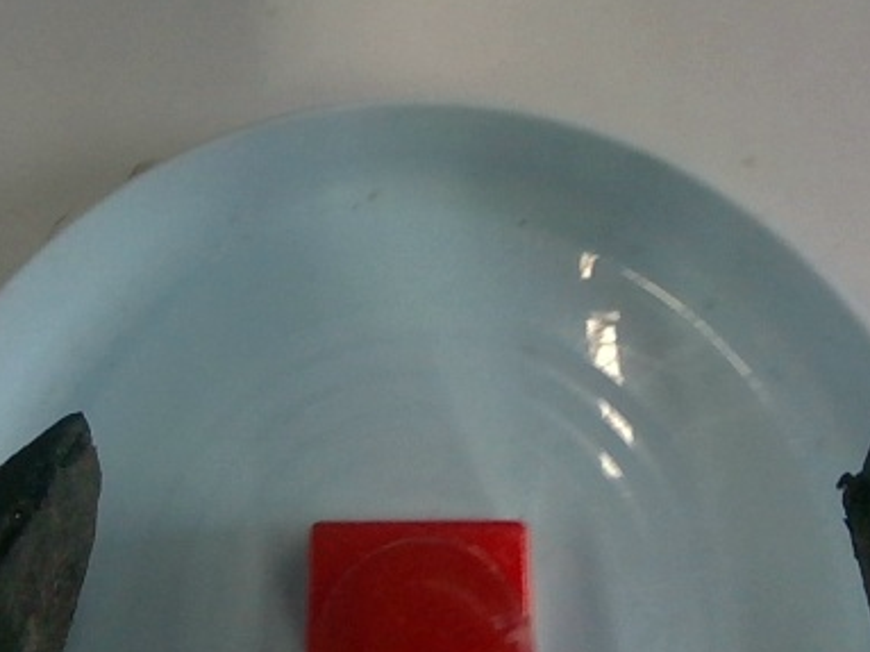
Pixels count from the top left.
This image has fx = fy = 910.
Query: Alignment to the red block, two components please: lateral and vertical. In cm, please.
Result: left by 0.6; down by 2.4
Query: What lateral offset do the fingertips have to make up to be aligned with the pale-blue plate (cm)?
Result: left by 0.9
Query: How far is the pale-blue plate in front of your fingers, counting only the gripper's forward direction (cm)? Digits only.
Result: 7.6
